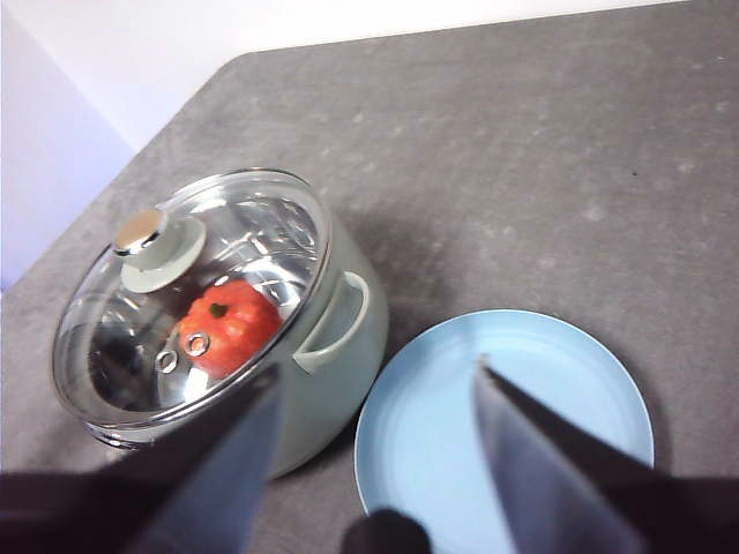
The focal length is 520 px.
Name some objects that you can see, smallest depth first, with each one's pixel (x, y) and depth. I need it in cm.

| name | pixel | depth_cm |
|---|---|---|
| light blue plate | [418, 454] | 38.7 |
| red pumpkin | [232, 321] | 39.9 |
| pot with glass lid | [232, 276] | 49.0 |

